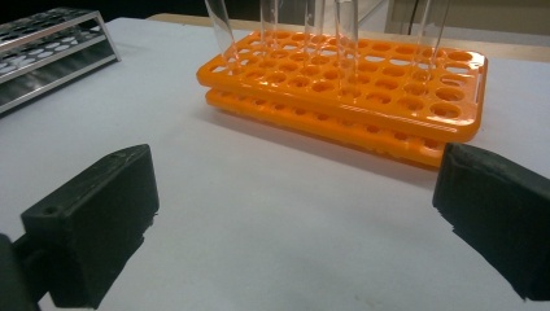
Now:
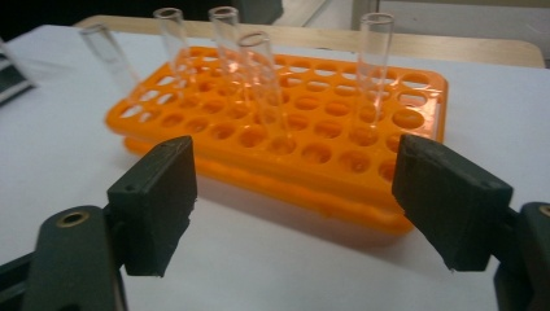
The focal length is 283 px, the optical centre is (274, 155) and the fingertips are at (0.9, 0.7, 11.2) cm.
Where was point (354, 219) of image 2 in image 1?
[405, 154]
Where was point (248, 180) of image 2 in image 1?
[314, 125]
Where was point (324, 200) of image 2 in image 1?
[380, 139]
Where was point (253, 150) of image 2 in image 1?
[326, 95]
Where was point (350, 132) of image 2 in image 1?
[406, 86]
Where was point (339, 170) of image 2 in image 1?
[397, 108]
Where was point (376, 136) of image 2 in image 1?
[427, 90]
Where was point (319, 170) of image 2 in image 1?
[380, 110]
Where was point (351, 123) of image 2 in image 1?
[406, 80]
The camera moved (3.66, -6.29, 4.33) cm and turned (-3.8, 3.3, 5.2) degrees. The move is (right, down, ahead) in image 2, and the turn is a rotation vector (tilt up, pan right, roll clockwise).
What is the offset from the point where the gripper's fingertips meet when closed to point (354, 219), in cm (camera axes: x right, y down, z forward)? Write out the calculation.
In image 1: (405, 154)
Lens distortion: small
With the camera's turn undone = (405, 154) rotated by (3.8, -3.3, -5.2) degrees = (385, 125)
Parallax in y = 125 - 219 = -94 px
Pixels from centre = 125 - 155 = -30 px
Depth = (focal length × move down - pixels from centre × move ahead) / parallax = (283 × (-6.29) - (-30) × 4.33) / (-94) = (-1780.07 - (-129.9)) / (-94) = -1650.17 / (-94) = 17.6 cm
Right of the camera = (x - centre x) × depth / focal length = (354 - 274) × 17.6 / 283 = 5.0 cm
Down from the camera = (y - centre y) × depth / focal length = (219 - 155) × 17.6 / 283 = 4.0 cm
Offset = (right, down, depth) - fingertips = (5.0, 4.0, 17.6) - (0.9, 0.7, 11.2) = (4.1, 3.3, 6.4) cm
Between the fingers? no
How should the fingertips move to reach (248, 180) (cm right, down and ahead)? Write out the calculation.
In image 1: (314, 125)
Lens distortion: small
With the camera's turn undone = (314, 125) rotated by (3.8, -3.3, -5.2) degrees = (294, 103)
Parallax in y = 103 - 180 = -77 px
Pixels from centre = 103 - 155 = -52 px
Depth = (focal length × move down - pixels from centre × move ahead) / parallax = (283 × (-6.29) - (-52) × 4.33) / (-77) = (-1780.07 - (-225.16)) / (-77) = -1554.91 / (-77) = 20.2 cm
Right of the camera = (x - centre x) × depth / focal length = (248 - 274) × 20.2 / 283 = -1.9 cm
Down from the camera = (y - centre y) × depth / focal length = (180 - 155) × 20.2 / 283 = 1.8 cm
Offset = (right, down, depth) - fingertips = (-1.9, 1.8, 20.2) - (0.9, 0.7, 11.2) = (-2.8, 1.1, 9.0) cm
Between the fingers? no
